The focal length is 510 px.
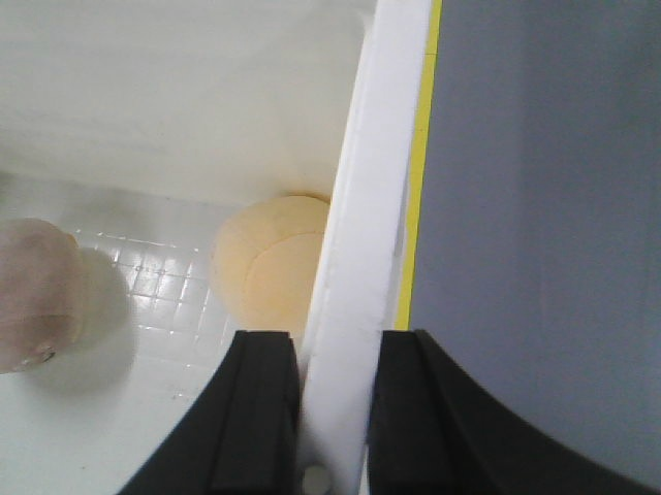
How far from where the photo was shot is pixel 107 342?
1.127 feet

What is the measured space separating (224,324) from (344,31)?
0.816 feet

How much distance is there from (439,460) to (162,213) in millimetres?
314

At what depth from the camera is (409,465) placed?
76 millimetres

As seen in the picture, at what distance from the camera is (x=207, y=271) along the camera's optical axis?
36.0 centimetres

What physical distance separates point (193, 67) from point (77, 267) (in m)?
0.223

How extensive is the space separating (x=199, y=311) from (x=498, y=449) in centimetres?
30.4

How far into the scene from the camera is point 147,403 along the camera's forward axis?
33.3cm

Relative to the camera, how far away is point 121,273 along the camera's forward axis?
352 mm

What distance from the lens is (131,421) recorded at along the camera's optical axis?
1.088 feet

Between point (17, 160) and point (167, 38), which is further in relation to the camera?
point (17, 160)

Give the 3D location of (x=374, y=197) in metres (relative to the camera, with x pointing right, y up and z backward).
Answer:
(0.009, 0.007, -0.111)

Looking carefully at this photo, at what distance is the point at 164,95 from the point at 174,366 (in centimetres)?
18.5

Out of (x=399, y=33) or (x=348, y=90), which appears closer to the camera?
(x=399, y=33)

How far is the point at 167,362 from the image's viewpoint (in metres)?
0.337

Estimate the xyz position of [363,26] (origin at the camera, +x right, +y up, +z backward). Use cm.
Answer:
(1.1, 7.0, -17.6)

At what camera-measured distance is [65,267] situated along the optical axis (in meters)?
0.364

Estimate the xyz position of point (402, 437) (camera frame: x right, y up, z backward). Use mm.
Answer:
(11, -33, -81)

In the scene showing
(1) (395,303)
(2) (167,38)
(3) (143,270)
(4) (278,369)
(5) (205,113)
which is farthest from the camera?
(3) (143,270)

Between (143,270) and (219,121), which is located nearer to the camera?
(219,121)

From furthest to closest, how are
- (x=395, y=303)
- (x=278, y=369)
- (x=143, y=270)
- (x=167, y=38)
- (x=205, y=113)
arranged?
(x=143, y=270)
(x=205, y=113)
(x=167, y=38)
(x=395, y=303)
(x=278, y=369)

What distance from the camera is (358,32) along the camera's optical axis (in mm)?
178
